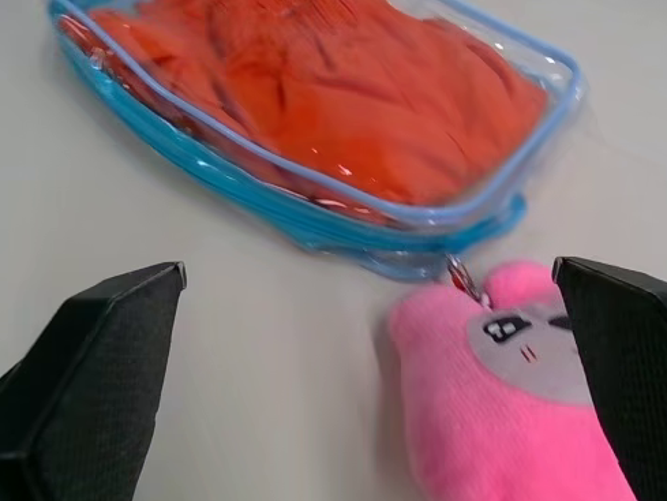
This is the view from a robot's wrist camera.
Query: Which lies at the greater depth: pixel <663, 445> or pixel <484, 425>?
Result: pixel <484, 425>
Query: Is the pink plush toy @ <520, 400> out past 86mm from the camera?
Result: Yes.
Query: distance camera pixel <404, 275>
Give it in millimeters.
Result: 228
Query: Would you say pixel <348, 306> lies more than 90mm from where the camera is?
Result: Yes.
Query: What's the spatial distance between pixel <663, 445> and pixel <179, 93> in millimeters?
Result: 219
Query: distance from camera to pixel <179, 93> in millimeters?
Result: 233
